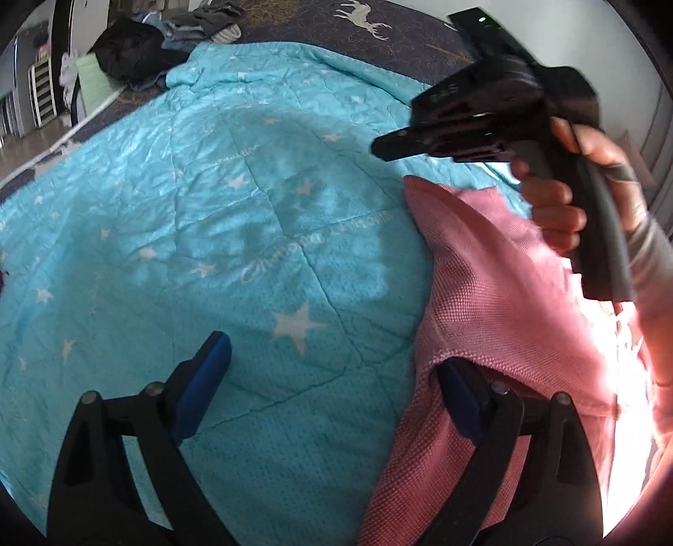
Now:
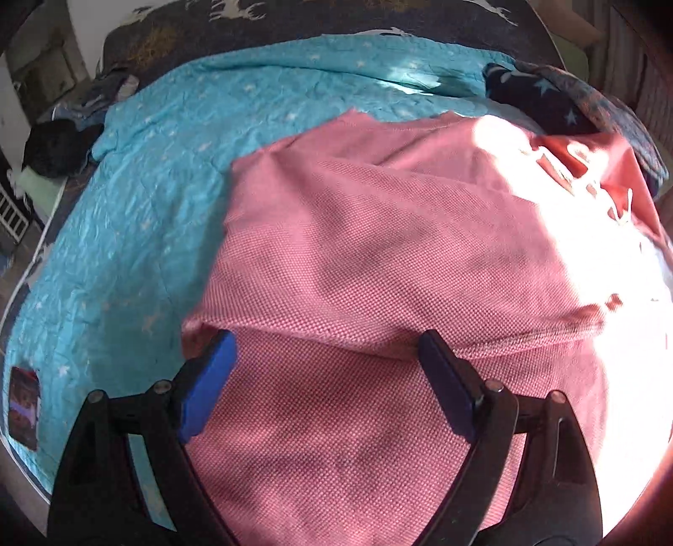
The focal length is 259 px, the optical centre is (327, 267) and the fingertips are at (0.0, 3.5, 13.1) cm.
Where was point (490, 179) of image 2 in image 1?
[573, 295]
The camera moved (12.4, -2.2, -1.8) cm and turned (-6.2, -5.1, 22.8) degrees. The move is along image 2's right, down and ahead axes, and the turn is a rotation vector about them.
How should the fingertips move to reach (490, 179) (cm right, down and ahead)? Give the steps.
In image 1: (573, 295)
Lens distortion: too large to triangulate
Estimated depth: about 15.7 cm
Right of the camera: about 12.1 cm
Down from the camera: about -6.6 cm
From the fingertips = (right, down, depth) - fingertips = (12.1, -6.6, 15.7) - (0.0, 3.5, 13.1) = (12.1, -10.1, 2.6) cm
If I closed now, would that point be between the fingertips? no
